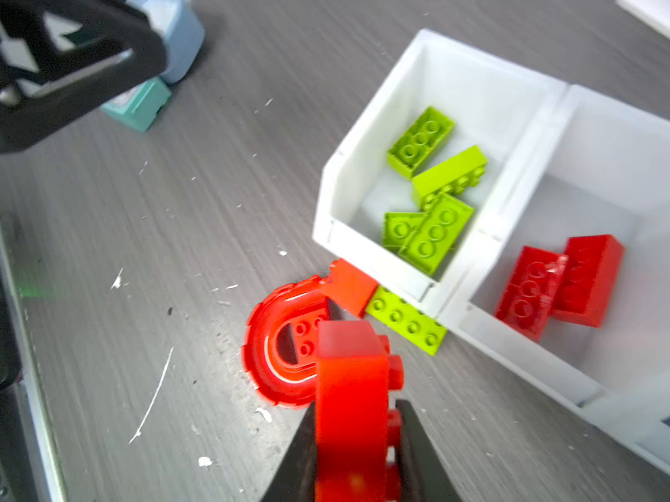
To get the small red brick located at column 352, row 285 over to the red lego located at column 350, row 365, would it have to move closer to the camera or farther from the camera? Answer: closer
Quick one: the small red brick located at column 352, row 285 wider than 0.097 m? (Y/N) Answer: N
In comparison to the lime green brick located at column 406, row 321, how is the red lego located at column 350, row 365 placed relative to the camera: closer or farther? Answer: closer
